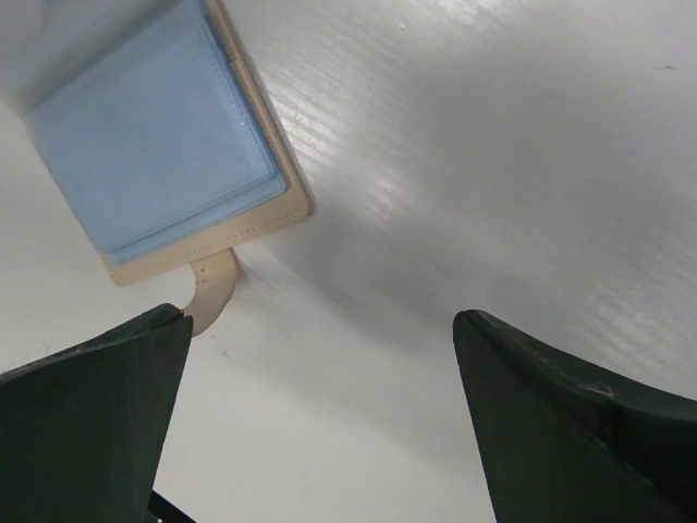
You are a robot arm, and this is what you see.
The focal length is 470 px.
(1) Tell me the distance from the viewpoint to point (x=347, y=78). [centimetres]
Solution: 15.2 centimetres
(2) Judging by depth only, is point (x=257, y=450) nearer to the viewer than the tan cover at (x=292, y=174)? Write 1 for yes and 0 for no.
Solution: 0
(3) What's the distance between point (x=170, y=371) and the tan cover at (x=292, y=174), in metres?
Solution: 0.079 metres
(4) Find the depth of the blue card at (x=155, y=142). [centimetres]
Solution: 17.4 centimetres
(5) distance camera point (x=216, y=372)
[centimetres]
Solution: 21.8 centimetres
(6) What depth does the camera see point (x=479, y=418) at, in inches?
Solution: 5.0 inches
